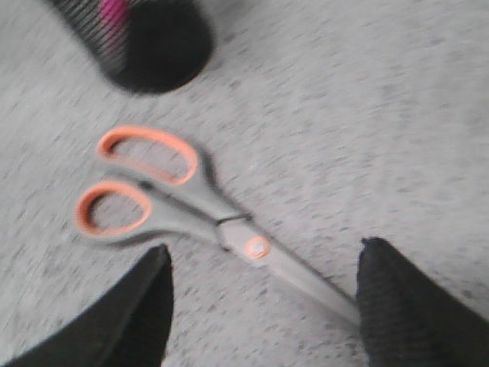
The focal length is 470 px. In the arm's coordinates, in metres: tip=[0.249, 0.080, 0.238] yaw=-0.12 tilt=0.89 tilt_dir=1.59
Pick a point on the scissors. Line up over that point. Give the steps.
Scissors: pixel (185, 204)
Where the gripper would land: (319, 344)
Offset right in the picture ≈ -0.067 m
Offset up in the picture ≈ 0.073 m
Picture right, in the arm's axes = (cos(yaw), sin(yaw)) = (cos(-0.12), sin(-0.12)) = (0.993, -0.120)
Picture up, in the arm's axes = (-sin(yaw), cos(yaw)) = (0.120, 0.993)
Move = offset right × picture right + offset up × picture up = -0.067 × (0.993, -0.120) + 0.073 × (0.120, 0.993) = (-0.058, 0.081) m
New position = tip + move = (0.249, 0.080) + (-0.058, 0.081) = (0.191, 0.161) m
Distance to move = √((-0.058)² + 0.081²) = 0.100 m
Lined up already (within 0.02 m)? 0.100 ≥ 0.02, so no
